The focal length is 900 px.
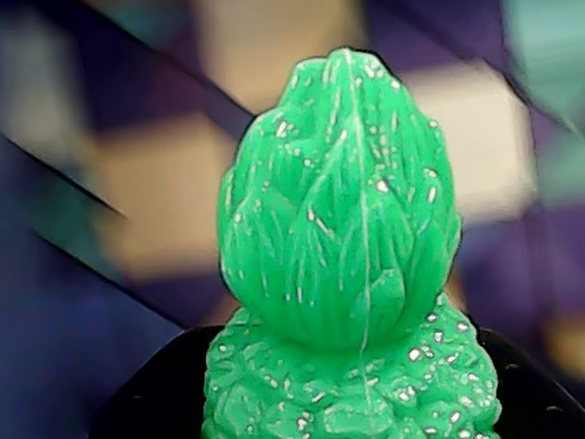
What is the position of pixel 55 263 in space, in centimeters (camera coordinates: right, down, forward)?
(-9.0, 1.7, 34.3)

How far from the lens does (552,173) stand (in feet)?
1.05

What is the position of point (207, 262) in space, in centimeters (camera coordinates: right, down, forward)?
(-3.2, 1.6, 34.0)

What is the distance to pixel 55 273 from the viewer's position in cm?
34.2

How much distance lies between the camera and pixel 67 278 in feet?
1.13

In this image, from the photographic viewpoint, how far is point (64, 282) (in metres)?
0.34

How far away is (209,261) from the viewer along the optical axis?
1.114 feet

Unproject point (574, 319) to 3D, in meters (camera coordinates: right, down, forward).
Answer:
(0.108, 0.039, 0.335)

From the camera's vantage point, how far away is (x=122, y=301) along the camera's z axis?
0.35 m

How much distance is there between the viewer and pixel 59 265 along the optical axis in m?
0.34

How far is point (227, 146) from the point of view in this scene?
324 millimetres

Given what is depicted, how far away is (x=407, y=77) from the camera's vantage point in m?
0.31
